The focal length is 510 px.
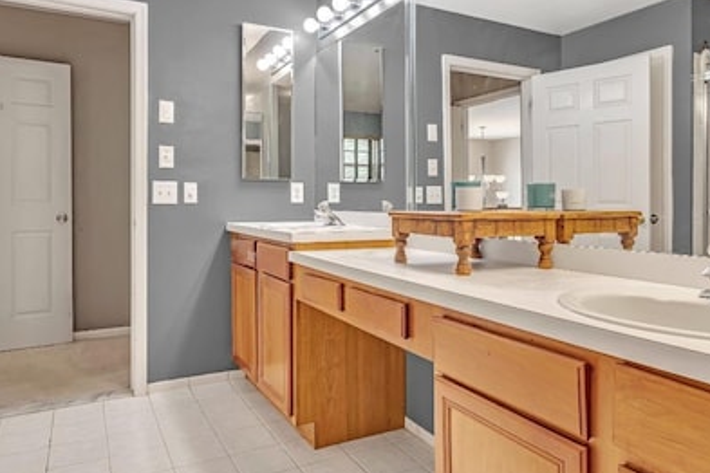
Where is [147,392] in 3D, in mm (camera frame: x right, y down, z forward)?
(-1081, 811, 2637)

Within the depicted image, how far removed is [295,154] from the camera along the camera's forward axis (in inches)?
119

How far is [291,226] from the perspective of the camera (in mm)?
2647

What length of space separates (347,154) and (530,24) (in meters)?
1.26

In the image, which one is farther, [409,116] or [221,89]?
[221,89]

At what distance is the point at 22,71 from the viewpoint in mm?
3409

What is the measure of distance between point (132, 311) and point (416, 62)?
1.86 meters

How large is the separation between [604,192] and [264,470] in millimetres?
1464

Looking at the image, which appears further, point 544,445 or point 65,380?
point 65,380

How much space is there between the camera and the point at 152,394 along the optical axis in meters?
2.63

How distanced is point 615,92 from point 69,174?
3.50 metres

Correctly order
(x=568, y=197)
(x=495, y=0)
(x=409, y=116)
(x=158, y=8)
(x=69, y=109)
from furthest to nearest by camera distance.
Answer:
(x=69, y=109), (x=158, y=8), (x=409, y=116), (x=495, y=0), (x=568, y=197)

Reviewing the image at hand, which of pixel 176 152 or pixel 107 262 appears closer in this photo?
pixel 176 152

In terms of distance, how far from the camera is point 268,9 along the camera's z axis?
2.91m

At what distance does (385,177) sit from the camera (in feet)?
7.93

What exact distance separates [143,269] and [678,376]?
2.44 meters

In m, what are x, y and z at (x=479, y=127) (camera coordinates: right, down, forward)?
(0.44, -0.39, 1.84)

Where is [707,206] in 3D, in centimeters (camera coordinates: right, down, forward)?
(79, -7, 117)

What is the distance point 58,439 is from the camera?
6.93 feet

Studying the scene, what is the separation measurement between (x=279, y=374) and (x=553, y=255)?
4.02 feet

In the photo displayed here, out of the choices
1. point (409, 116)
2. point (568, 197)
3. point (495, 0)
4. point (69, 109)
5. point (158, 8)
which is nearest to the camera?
point (568, 197)

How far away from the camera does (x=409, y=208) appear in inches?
86.9

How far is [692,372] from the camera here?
0.66 meters
